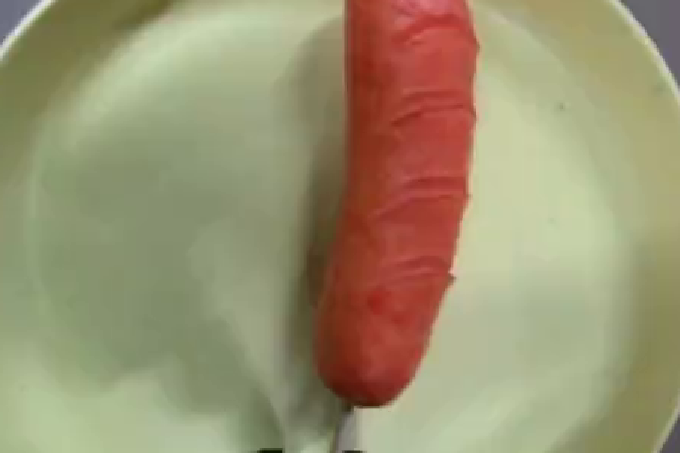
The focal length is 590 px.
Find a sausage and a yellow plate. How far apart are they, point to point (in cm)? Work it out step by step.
Sausage: pixel (403, 170), depth ≈ 11.4 cm
Yellow plate: pixel (129, 229), depth ≈ 13.6 cm
Offset in the image plane ≈ 6.2 cm
Depth offset = 13.6 - 11.4 = 2.2 cm
Total distance = sqrt(offset in the image plane^2 + depth offset^2) = sqrt(6.2^2 + 2.2^2) = 6.6 cm
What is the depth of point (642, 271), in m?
0.159
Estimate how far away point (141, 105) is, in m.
0.129
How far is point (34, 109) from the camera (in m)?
0.118
